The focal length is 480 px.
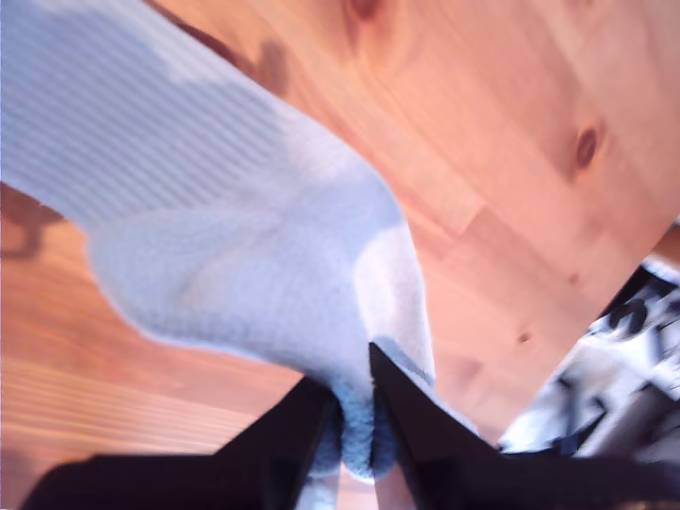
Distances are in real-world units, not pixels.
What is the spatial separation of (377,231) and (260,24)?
10.5cm

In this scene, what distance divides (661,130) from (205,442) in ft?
1.242

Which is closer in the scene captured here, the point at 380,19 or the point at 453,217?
the point at 380,19

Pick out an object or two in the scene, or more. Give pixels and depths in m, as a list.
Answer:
- blue sock [214,244]: 0.191 m

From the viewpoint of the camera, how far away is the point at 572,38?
277 mm

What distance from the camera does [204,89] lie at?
0.194 m

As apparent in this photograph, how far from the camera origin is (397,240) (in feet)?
0.827

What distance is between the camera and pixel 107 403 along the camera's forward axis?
24.1 cm

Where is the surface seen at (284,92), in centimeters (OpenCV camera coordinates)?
(-2.8, -7.3, 21.5)

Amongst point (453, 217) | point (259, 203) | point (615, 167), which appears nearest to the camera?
point (259, 203)

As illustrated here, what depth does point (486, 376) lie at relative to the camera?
38.6cm

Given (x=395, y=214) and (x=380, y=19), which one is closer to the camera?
(x=380, y=19)

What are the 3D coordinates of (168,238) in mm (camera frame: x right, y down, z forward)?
(-71, -8, 192)

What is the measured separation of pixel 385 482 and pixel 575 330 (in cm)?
37.3

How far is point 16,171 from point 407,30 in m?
0.176

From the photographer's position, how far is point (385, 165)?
0.256m

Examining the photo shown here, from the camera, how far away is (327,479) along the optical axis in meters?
0.101

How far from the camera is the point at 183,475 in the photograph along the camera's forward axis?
54 millimetres
